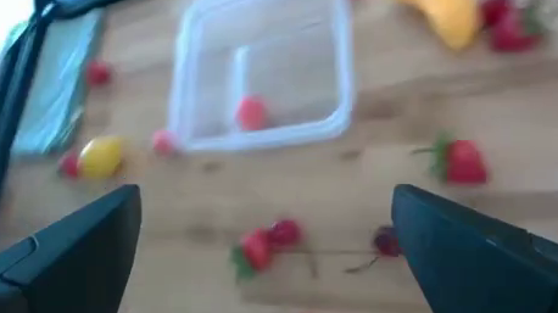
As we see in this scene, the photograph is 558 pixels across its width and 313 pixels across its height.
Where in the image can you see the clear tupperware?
[267, 55]

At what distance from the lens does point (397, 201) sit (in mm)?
110

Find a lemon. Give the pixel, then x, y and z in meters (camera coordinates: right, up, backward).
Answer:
(100, 155), at (-0.208, 0.001, -0.443)

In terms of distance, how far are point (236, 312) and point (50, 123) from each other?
38.9cm

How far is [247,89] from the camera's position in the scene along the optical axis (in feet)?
1.394

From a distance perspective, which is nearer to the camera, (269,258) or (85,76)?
(269,258)

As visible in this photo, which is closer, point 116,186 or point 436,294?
point 436,294

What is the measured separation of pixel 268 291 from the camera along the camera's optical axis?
351 mm

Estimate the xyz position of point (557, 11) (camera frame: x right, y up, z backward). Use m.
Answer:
(0.218, 0.114, -0.324)

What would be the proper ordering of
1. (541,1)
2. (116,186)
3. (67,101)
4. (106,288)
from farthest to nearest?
1. (67,101)
2. (116,186)
3. (541,1)
4. (106,288)

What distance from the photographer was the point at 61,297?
0.208 ft

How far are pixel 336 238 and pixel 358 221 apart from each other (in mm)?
23

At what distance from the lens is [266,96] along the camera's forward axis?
0.413 meters

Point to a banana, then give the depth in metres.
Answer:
[435, 0], 0.335 metres

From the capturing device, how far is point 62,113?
0.534 meters

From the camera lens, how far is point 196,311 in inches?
14.69

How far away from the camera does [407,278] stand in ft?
1.023

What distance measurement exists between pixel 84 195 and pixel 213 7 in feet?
0.927

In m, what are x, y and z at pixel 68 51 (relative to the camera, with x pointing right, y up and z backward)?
(-0.328, 0.163, -0.580)

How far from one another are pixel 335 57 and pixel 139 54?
0.918 ft
